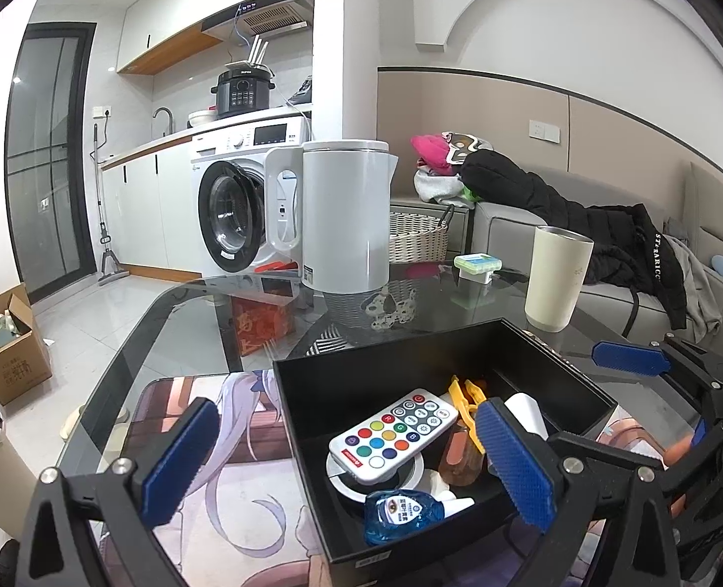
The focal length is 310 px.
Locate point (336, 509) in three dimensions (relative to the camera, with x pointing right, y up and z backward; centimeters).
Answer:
(-1.3, -12.5, -14.6)

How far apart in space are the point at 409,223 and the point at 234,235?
758 mm

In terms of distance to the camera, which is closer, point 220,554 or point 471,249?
point 220,554

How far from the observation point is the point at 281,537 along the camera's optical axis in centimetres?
12.7

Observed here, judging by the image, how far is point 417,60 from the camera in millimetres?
1297

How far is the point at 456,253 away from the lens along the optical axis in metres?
1.24

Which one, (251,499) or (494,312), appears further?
(494,312)

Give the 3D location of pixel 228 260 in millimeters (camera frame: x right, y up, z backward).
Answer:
(-569, 149, -1233)

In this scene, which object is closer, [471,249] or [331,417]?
[331,417]

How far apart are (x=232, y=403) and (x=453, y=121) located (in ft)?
5.31

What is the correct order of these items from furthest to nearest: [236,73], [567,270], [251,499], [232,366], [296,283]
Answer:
[236,73]
[296,283]
[567,270]
[232,366]
[251,499]

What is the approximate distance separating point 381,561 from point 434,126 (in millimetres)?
1687

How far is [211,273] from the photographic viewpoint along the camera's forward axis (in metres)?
1.37

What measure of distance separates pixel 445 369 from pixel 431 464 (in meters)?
0.07

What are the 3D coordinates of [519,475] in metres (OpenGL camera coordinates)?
(0.048, -0.054, -0.071)

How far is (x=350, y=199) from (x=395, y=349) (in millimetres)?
275

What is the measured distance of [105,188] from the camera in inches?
61.94

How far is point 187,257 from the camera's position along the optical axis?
1.59 meters

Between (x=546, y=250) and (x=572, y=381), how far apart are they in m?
0.22

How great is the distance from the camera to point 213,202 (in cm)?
122.3

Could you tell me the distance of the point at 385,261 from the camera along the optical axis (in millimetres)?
483

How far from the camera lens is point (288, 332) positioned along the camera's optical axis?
352 mm

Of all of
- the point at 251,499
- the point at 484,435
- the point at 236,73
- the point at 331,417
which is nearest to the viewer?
the point at 484,435
